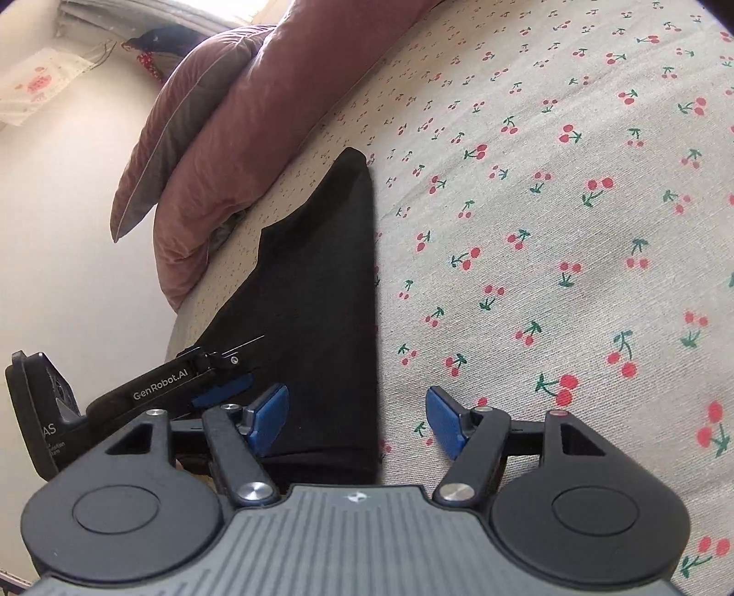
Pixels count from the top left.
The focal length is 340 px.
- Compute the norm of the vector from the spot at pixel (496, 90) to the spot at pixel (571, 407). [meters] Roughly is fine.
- About 0.21 m
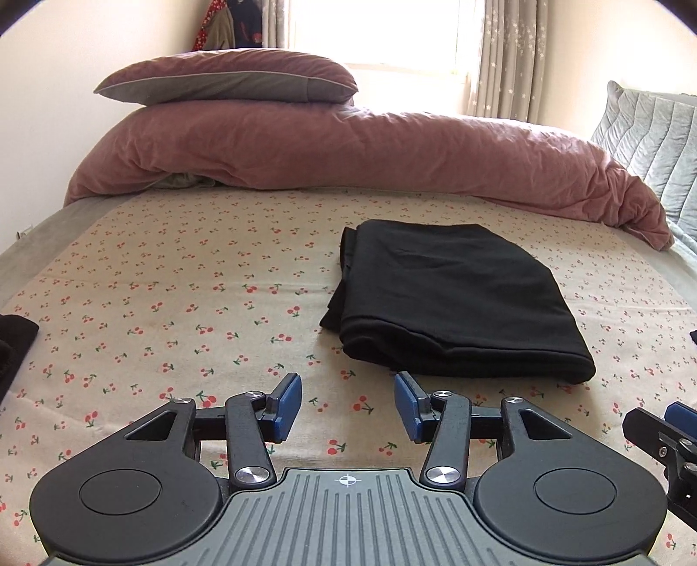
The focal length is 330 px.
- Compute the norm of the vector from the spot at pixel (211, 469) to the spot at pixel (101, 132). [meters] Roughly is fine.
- About 1.73 m
